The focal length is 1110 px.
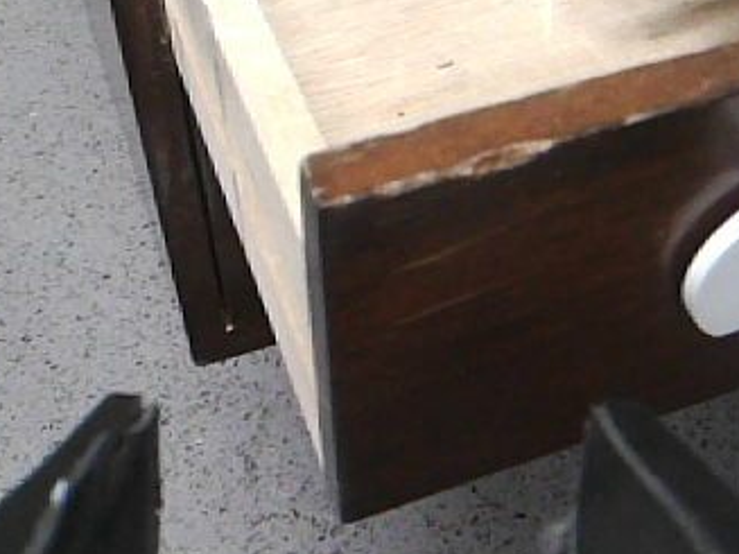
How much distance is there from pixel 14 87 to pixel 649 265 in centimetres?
35.5

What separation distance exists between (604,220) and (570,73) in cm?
11.5

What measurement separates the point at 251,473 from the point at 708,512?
0.250 m

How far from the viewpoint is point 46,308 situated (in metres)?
0.376

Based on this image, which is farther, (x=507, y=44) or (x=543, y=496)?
(x=543, y=496)

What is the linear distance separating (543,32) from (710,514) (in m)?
0.199

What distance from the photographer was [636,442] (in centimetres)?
10.3

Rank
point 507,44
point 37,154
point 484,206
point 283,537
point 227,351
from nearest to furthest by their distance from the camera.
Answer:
1. point 484,206
2. point 507,44
3. point 283,537
4. point 227,351
5. point 37,154

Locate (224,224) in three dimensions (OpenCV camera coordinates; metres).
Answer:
(-0.041, -0.015, 0.315)

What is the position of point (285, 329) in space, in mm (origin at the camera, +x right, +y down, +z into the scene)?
(-14, 9, 189)

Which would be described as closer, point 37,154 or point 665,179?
point 665,179

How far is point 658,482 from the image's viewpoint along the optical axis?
9.5cm

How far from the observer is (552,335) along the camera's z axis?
175 millimetres

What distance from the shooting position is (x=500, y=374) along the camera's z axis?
17.7cm

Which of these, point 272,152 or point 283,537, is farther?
point 283,537

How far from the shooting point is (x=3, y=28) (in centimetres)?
48.8

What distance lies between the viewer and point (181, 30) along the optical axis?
0.235 metres

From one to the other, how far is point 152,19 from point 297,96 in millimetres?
113

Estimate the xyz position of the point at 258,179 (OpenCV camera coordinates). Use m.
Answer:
(-0.017, -0.015, 0.171)

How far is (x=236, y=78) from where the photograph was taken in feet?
0.549

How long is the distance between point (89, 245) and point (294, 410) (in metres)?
0.106

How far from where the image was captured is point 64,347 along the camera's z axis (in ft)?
1.197

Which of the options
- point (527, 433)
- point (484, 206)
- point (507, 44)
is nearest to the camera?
point (484, 206)
